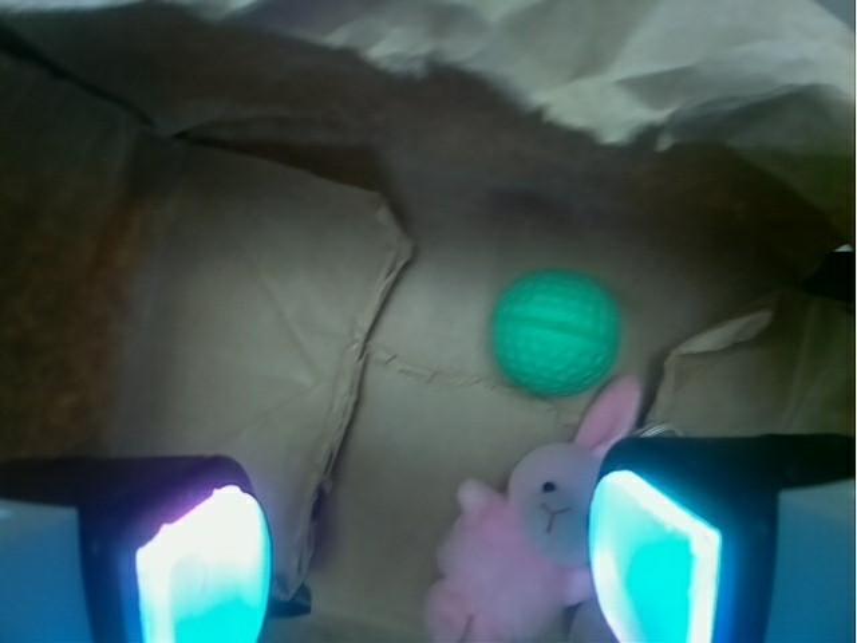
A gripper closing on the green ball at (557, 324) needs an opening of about 3.4 cm.
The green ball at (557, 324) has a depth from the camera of 11.7 cm.
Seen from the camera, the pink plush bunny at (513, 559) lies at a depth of 13.0 cm.
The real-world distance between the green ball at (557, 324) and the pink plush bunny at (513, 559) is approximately 7.2 cm.
